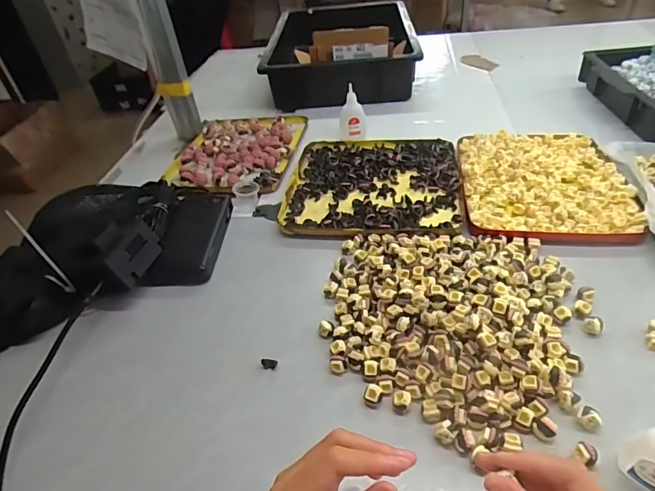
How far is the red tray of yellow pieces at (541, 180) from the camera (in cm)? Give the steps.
Endpoints: (462, 186), (640, 194)
Actual size ≈ 24.1 cm
Size in pixels = √((640 − 462)² + (194 − 186)²) = 178 px
Focal length ≈ 430 px
Distance from the camera = focal length × actual size ÷ size in pixels = 430 × 24.1 ÷ 178 = 58.2 cm
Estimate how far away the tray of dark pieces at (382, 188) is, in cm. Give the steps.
Endpoints: (281, 203), (462, 198)
Actual size ≈ 26.6 cm
Size in pixels = √((462 − 281)² + (203 − 198)²) = 181 px
Distance from the camera = focal length × actual size ÷ size in pixels = 430 × 26.6 ÷ 181 = 63.2 cm
